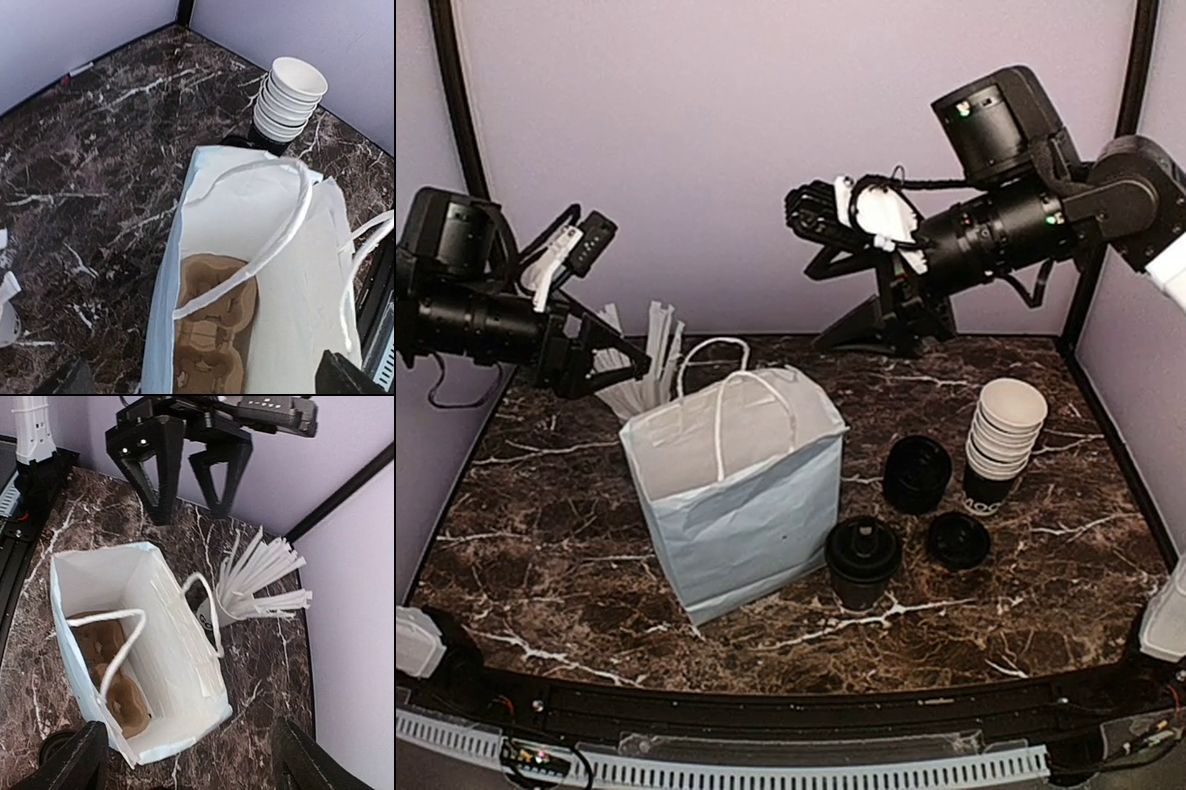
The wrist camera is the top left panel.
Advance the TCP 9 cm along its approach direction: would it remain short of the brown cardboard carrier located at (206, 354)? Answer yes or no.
Yes.

